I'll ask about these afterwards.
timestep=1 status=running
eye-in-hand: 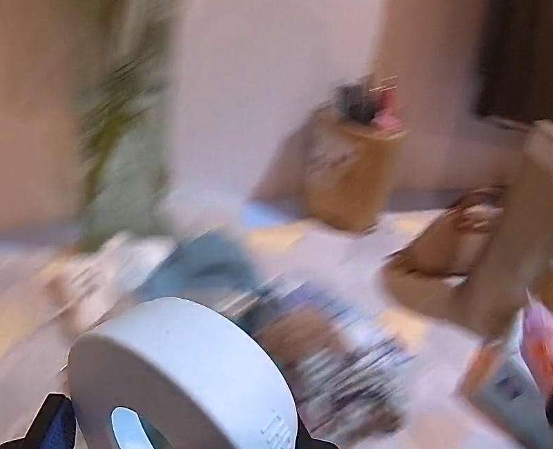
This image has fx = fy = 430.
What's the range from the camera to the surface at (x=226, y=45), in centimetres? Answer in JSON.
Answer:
{"result_cm": 37.4}
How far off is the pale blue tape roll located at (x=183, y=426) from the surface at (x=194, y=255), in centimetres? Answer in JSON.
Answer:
{"result_cm": 20.7}
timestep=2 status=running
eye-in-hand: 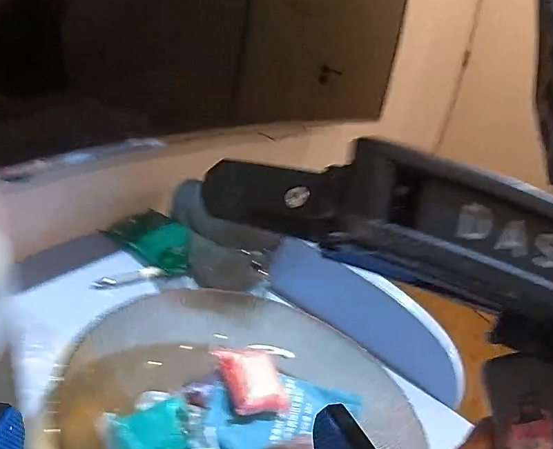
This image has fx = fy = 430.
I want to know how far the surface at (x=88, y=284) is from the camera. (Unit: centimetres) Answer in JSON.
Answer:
{"result_cm": 40.6}
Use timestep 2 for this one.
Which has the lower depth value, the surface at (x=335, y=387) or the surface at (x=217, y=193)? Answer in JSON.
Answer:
{"result": "surface at (x=217, y=193)"}
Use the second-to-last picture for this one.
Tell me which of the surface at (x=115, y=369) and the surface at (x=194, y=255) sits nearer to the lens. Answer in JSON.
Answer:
{"result": "surface at (x=115, y=369)"}
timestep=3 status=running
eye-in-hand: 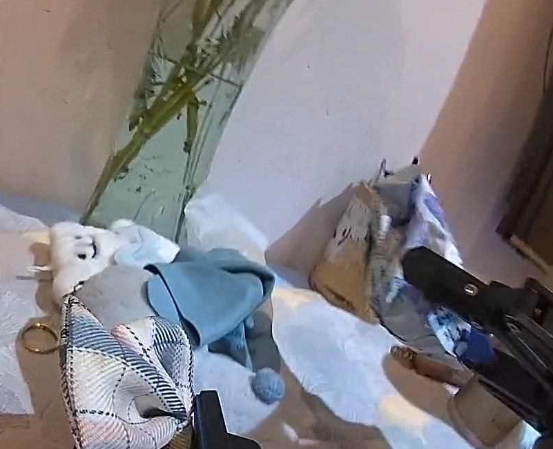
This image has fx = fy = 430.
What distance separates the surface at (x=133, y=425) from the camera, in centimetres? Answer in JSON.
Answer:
{"result_cm": 8.1}
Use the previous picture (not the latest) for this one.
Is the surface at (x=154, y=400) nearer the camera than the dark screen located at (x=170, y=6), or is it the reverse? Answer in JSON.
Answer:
{"result": "surface at (x=154, y=400)"}
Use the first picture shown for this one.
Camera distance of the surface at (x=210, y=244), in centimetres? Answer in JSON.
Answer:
{"result_cm": 28.7}
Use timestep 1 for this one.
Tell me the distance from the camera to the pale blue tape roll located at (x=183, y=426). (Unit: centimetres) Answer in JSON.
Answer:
{"result_cm": 7.6}
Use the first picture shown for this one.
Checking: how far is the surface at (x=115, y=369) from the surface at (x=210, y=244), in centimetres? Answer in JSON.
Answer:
{"result_cm": 20.8}
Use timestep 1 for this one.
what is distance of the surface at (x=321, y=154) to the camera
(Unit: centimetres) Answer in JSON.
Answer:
{"result_cm": 44.0}
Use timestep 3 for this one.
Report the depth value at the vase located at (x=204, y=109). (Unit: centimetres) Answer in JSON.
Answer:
{"result_cm": 30.9}
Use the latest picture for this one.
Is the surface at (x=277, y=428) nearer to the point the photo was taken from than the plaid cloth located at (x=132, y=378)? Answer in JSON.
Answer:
{"result": false}
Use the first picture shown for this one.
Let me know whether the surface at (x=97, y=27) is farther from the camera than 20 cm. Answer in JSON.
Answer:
{"result": true}
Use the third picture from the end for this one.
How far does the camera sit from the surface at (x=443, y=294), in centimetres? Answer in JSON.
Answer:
{"result_cm": 40.0}
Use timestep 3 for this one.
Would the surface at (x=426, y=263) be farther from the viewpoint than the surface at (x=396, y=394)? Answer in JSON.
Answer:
{"result": false}
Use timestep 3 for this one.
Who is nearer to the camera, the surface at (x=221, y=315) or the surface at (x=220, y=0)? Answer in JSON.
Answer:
{"result": "surface at (x=221, y=315)"}
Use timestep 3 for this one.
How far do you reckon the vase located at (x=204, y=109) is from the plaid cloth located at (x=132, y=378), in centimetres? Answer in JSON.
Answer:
{"result_cm": 25.3}
